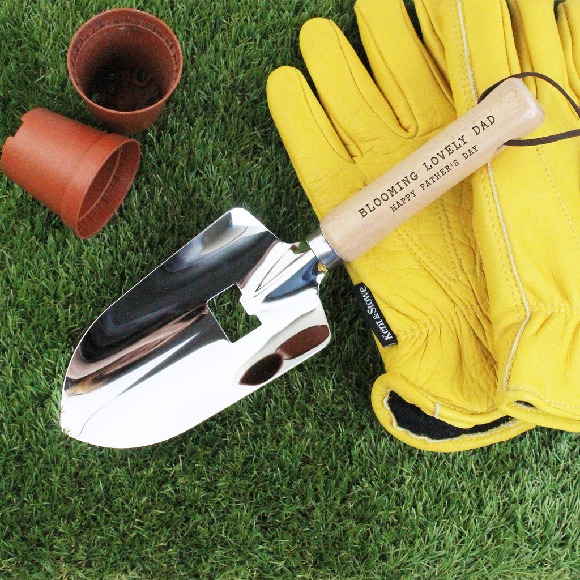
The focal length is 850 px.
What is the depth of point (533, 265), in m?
0.409
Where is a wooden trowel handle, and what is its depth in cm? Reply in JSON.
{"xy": [431, 170], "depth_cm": 41.1}
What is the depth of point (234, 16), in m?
0.490
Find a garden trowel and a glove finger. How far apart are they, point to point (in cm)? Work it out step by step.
Garden trowel: at (272, 284), depth ≈ 44.8 cm
Glove finger: at (310, 139), depth ≈ 46.3 cm
Offset across the image ≈ 8.2 cm
Depth offset = 46.3 − 44.8 = 1.5 cm
Distance = √(offset across the image² + depth offset²) = √(8.2² + 1.5²) = 8.3 cm
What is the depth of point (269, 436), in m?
0.469
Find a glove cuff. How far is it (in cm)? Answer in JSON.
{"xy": [434, 427], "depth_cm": 44.2}
